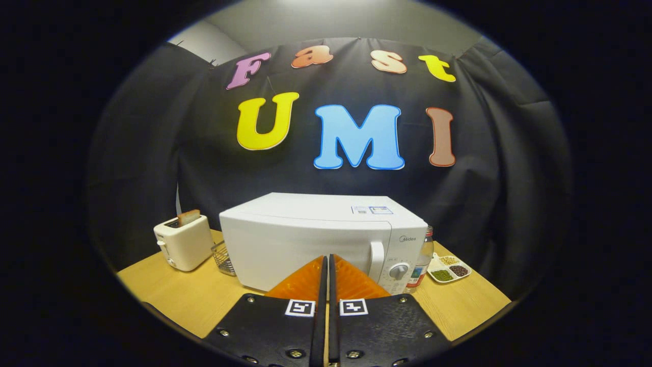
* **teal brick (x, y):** Not in the image.
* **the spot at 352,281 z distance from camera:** 0.098 m.
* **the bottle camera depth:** 0.287 m.
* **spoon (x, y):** No spoon visible.
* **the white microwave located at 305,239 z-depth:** 0.262 m.
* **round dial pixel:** 399,270
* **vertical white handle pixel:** 376,260
